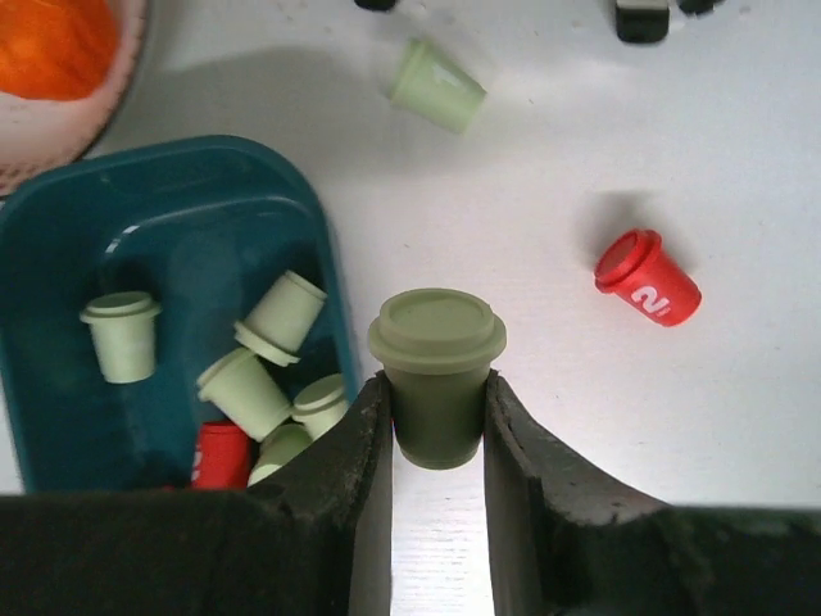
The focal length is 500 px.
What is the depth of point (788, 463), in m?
0.25
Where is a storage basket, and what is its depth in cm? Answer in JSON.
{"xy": [181, 193], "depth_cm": 25.8}
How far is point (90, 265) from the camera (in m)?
0.27
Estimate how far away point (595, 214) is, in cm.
25.2
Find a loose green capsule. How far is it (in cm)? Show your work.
Position in the image: (438, 86)
Endpoints: (399, 65), (481, 106)
Apparent size = √((481 − 399)² + (106 − 65)²) = 92 px
True size ≈ 4.2 cm
Depth = focal length × true size / apparent size = 500 × 4.2 / 92 = 22.8 cm
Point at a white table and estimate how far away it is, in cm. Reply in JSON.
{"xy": [577, 436], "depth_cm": 26.3}
